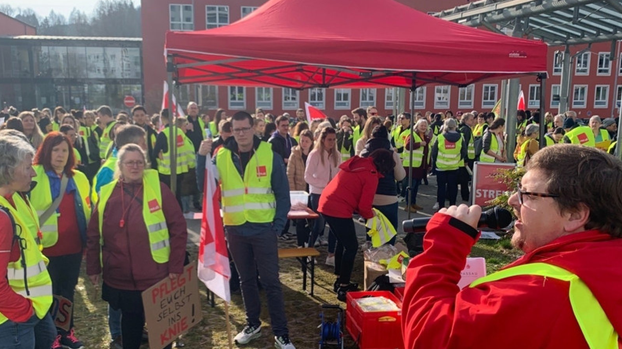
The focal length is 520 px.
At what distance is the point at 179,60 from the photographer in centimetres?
578

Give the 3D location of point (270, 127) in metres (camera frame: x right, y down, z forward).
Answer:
(-0.83, -0.98, 10.69)

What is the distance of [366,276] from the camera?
5496 millimetres

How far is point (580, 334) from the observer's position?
1.29m

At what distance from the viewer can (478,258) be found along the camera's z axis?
12.7 feet

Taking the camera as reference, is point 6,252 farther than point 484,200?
No

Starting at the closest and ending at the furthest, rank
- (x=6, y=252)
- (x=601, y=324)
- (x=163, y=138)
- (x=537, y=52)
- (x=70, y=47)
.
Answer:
(x=601, y=324), (x=6, y=252), (x=537, y=52), (x=163, y=138), (x=70, y=47)

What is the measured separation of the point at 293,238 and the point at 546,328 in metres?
7.23

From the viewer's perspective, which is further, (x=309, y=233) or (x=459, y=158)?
(x=459, y=158)

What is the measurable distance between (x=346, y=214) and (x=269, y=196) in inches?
50.9

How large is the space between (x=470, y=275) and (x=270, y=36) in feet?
8.59

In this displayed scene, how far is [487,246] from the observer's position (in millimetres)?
7897

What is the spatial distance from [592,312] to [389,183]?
16.6 feet

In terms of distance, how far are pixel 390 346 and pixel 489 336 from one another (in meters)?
3.45

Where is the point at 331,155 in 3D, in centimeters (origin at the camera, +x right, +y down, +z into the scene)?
(28, -26, 727)

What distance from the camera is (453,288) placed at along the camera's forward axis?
1.51 m

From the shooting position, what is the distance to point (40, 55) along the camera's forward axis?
37738mm

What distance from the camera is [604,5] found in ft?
31.3

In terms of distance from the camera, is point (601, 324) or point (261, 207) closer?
point (601, 324)

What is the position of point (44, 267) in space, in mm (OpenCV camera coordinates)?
(-1600, 556, 3072)

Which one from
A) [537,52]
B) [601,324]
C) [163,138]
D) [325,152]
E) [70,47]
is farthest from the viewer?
[70,47]

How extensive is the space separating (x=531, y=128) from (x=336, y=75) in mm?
3873

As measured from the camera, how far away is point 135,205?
390 centimetres
